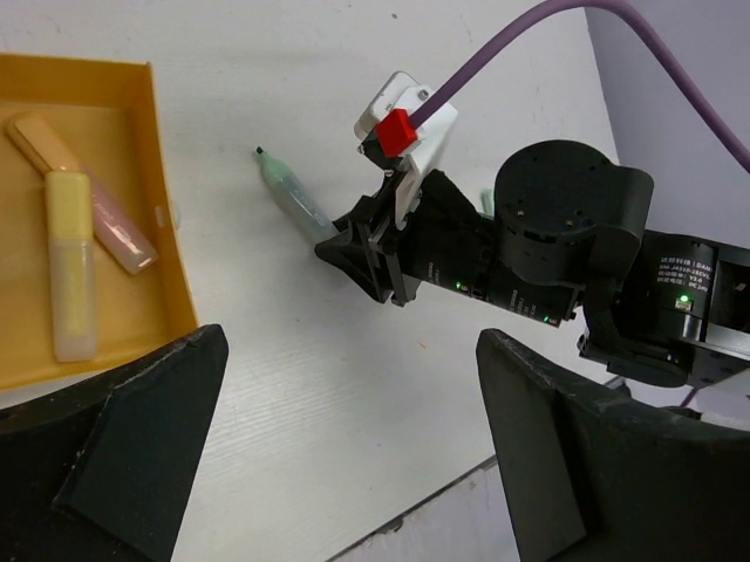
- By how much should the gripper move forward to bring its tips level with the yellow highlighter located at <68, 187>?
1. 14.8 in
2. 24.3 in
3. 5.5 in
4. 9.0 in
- 3
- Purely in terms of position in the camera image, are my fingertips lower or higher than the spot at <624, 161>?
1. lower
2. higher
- 1
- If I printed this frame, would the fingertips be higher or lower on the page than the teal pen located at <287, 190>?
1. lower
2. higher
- 1
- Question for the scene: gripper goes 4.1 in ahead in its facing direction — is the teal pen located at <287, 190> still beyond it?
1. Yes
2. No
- 1
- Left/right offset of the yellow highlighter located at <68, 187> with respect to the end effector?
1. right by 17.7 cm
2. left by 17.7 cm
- 2
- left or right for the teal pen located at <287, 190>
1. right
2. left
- 2
